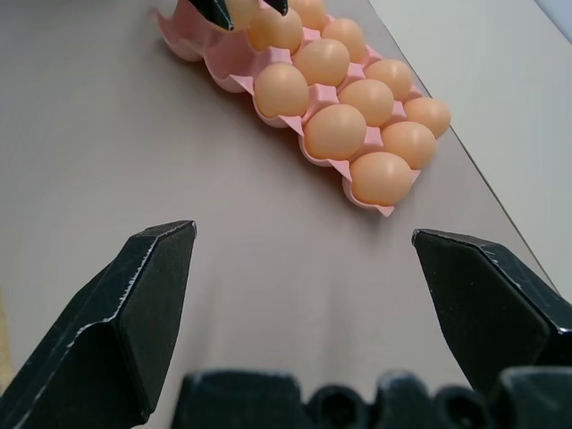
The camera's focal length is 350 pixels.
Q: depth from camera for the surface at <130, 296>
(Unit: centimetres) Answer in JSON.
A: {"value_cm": 6.1}
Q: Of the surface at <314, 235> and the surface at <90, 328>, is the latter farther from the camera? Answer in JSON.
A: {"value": false}
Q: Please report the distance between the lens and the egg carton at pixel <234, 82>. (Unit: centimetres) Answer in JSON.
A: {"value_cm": 24.5}
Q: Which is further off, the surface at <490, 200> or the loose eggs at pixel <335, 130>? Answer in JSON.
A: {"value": "surface at <490, 200>"}
